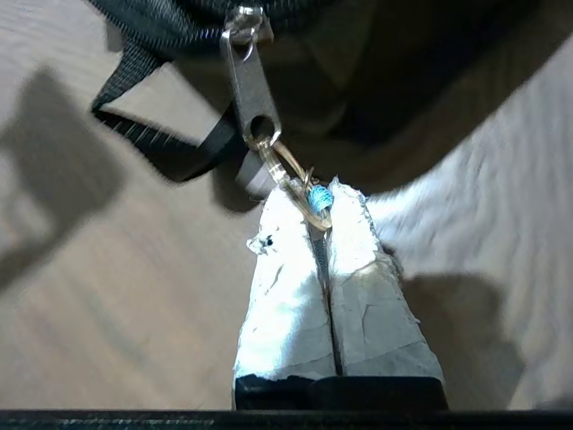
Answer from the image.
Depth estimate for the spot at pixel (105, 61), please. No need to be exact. About 29 cm
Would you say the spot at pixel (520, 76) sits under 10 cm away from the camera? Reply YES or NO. NO
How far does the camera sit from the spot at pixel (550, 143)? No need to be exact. About 21 cm
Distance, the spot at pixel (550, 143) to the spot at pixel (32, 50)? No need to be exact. About 38 cm
